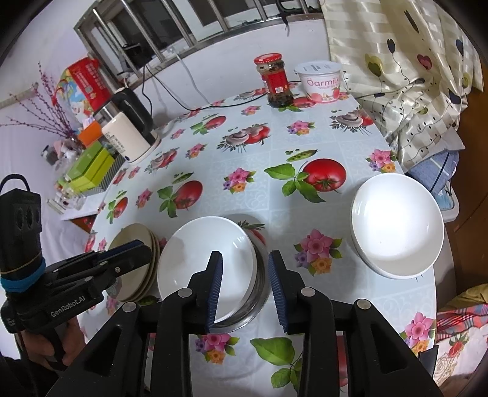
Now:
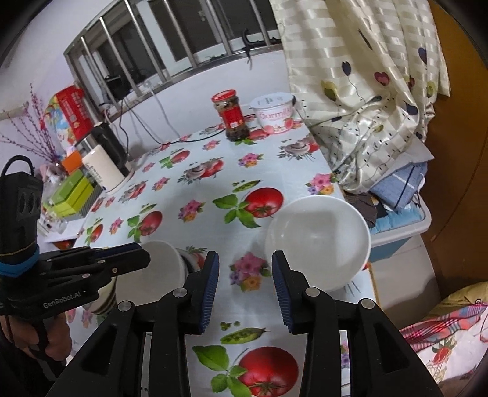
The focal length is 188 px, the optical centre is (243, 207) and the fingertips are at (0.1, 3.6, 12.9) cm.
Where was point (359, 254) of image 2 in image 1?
[431, 239]
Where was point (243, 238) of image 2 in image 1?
[307, 213]
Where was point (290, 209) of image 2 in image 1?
[371, 186]
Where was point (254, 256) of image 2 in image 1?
[322, 234]
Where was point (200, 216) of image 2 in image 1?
[251, 187]
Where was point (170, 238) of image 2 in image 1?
[216, 211]
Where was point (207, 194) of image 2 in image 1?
[256, 163]
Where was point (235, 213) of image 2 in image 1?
[294, 185]
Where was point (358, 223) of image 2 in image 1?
[431, 206]
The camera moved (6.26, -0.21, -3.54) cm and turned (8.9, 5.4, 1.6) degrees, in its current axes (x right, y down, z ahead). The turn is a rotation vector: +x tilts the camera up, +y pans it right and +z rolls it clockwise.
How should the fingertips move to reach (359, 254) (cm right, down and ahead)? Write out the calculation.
Same point in image 1: (431, 239)
Lens distortion: too large to triangulate
Depth by eye ≈ 16.1 cm
Right of the camera ≈ 11.8 cm
Down from the camera ≈ 4.8 cm
Offset = (right, down, depth) - fingertips = (11.8, 4.8, 16.1) - (0.1, 3.6, 12.9) = (11.7, 1.2, 3.2) cm
Between the fingers? no
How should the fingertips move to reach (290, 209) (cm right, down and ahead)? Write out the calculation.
Same point in image 1: (371, 186)
Lens distortion: too large to triangulate
Depth by eye ≈ 21.1 cm
Right of the camera = (x - centre x) · depth / focal length = (290 - 243) · 21.1 / 188 = 5.3 cm
Down from the camera = (y - centre y) · depth / focal length = (209 - 207) · 21.1 / 188 = 0.2 cm
Offset = (right, down, depth) - fingertips = (5.3, 0.2, 21.1) - (0.1, 3.6, 12.9) = (5.2, -3.4, 8.2) cm
Between the fingers? no
